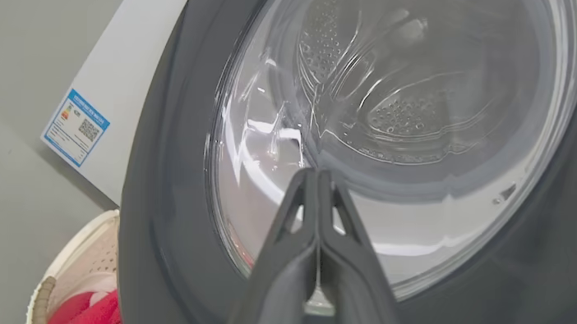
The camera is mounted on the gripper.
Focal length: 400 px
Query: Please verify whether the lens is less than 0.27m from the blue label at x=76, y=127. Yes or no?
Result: no
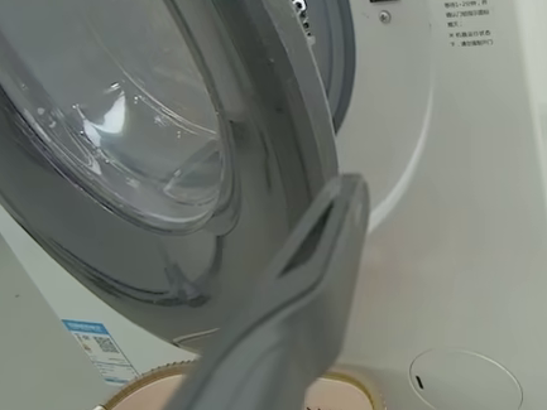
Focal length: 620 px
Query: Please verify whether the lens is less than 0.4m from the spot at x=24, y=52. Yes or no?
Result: no
